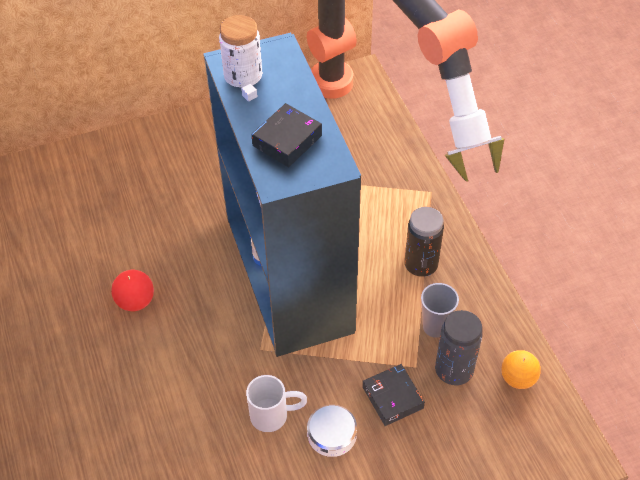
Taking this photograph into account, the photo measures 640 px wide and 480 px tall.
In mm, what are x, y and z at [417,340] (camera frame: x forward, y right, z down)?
(1805, 180, 185)

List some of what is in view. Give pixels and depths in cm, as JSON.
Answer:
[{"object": "box", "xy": [393, 394], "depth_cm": 171.1}]

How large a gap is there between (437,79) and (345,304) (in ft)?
5.214

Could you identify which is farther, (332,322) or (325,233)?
(332,322)

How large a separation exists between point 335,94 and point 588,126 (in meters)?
1.166

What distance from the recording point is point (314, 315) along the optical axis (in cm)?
171.8

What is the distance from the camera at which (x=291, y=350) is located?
178.7cm

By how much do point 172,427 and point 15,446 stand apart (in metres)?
0.270

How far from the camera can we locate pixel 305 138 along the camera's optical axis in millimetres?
1466

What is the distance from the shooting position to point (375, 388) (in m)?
1.718

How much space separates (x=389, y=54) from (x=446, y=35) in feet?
4.965

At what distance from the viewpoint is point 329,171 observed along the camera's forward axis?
1.464 meters

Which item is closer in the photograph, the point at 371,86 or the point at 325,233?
the point at 325,233

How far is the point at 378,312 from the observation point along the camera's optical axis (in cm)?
184.2

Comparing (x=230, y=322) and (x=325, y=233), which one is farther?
(x=230, y=322)

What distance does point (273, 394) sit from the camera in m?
1.717

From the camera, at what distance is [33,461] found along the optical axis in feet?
5.486

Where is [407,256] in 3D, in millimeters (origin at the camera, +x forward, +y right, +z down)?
(1862, 166, 31)
